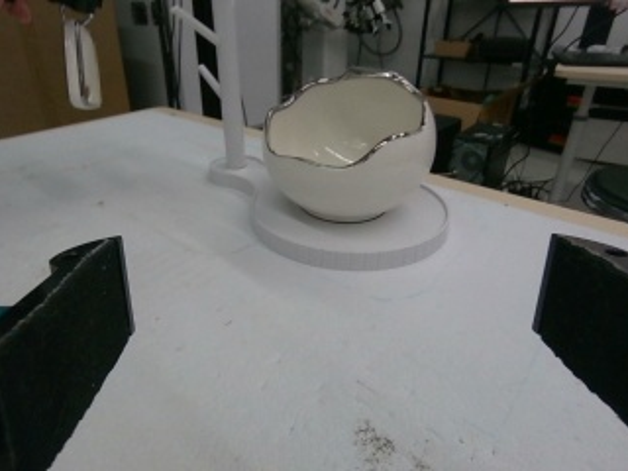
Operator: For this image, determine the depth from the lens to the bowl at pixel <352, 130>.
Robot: 378 mm.
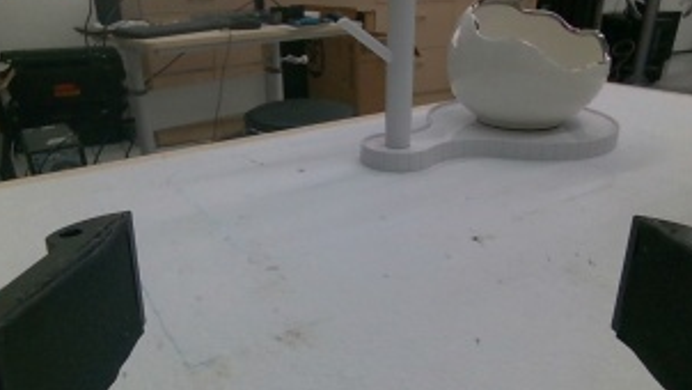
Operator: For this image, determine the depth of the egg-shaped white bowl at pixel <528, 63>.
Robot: 385 mm.
